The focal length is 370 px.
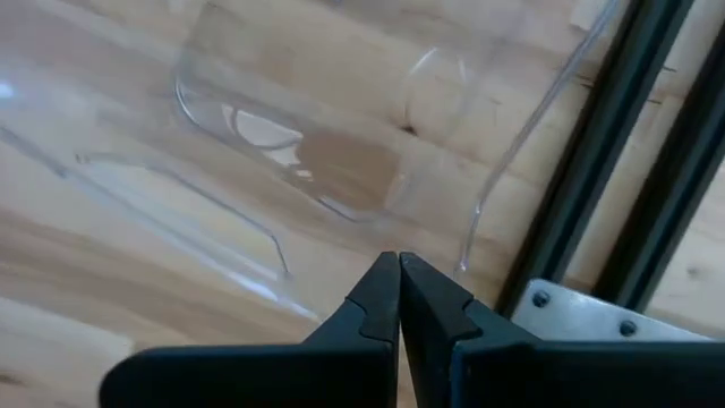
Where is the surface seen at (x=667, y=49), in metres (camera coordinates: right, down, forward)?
(0.161, -0.085, 0.197)

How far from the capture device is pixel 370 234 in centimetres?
22.2

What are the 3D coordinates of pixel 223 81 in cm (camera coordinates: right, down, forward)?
(-8.3, -7.1, 20.7)

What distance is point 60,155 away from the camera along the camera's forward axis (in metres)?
0.21

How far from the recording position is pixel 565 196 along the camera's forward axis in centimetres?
21.1

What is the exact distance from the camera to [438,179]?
0.22 m

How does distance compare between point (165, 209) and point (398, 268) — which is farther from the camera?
point (165, 209)

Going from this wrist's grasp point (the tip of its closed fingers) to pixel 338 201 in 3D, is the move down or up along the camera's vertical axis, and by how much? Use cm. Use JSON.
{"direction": "up", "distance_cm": 2.2}

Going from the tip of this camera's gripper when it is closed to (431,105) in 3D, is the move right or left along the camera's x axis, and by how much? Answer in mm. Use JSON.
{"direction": "right", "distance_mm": 25}

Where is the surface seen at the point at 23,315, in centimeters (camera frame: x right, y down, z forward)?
(-21.4, 6.7, 22.5)

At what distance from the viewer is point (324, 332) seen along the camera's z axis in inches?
2.48

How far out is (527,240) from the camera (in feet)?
0.73

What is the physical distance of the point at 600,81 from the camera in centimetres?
21.1

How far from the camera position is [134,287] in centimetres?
22.4

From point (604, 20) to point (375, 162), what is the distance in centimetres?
15.2

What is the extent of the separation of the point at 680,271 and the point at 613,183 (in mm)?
68

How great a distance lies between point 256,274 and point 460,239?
126 millimetres

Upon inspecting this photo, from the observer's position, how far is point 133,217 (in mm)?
218

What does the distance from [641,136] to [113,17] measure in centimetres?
30.2

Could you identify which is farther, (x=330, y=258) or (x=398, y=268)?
(x=330, y=258)

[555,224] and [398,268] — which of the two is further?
[555,224]

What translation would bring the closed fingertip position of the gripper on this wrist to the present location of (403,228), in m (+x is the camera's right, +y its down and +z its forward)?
(0.010, -0.005, 0.113)

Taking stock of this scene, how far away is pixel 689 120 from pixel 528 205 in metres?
0.10

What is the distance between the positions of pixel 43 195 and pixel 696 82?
37.9 cm

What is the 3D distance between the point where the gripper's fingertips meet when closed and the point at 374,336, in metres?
0.05
